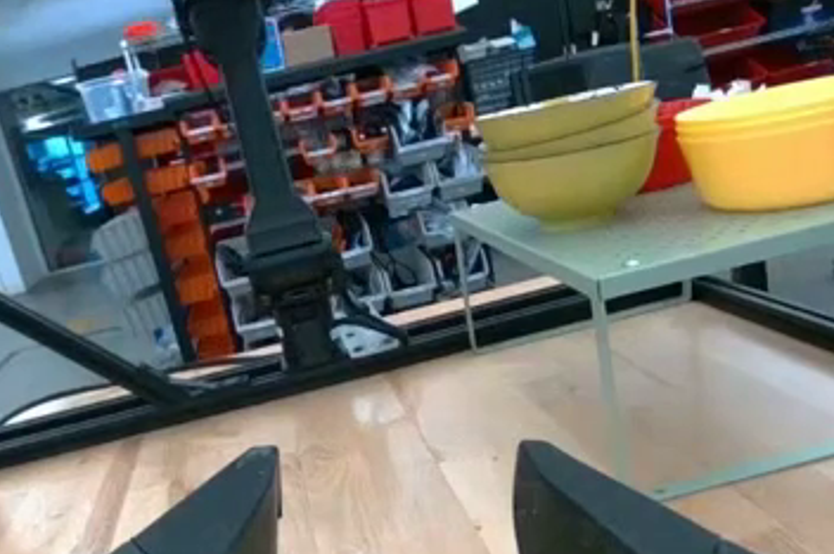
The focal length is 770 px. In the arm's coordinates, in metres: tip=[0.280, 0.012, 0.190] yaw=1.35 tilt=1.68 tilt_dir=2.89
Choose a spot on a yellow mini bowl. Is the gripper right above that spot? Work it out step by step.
Yellow mini bowl: pixel (816, 93)
Going straight down, the gripper lands: below the picture
Gap right in the picture ≈ 0.264 m
Gap up in the picture ≈ 0.320 m
Picture right, in the arm's axes = (cos(yaw), sin(yaw)) = (cos(1.35), sin(1.35)) = (0.219, 0.976)
Picture up, in the arm's axes = (-sin(yaw), cos(yaw)) = (-0.976, 0.219)
Move = gap right × picture right + gap up × picture up = 0.264 × (0.219, 0.976) + 0.320 × (-0.976, 0.219) = (-0.255, 0.328) m
New position = tip + move = (0.280, 0.012) + (-0.255, 0.328) = (0.025, 0.340) m
Length of the move = √((-0.255)² + 0.328²) = 0.415 m
Lined up (within 0.02 m)? 0.415 ≥ 0.02, so no
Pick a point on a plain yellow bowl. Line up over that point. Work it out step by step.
Plain yellow bowl: pixel (562, 188)
Going straight down, the gripper lands: below the picture
Gap right in the picture ≈ 0.147 m
Gap up in the picture ≈ 0.395 m
Picture right, in the arm's axes = (cos(yaw), sin(yaw)) = (cos(1.35), sin(1.35)) = (0.219, 0.976)
Picture up, in the arm's axes = (-sin(yaw), cos(yaw)) = (-0.976, 0.219)
Move = gap right × picture right + gap up × picture up = 0.147 × (0.219, 0.976) + 0.395 × (-0.976, 0.219) = (-0.353, 0.230) m
New position = tip + move = (0.280, 0.012) + (-0.353, 0.230) = (-0.073, 0.242) m
Length of the move = √((-0.353)² + 0.230²) = 0.421 m
Already lined up (within 0.02 m)? 0.421 ≥ 0.02, so no
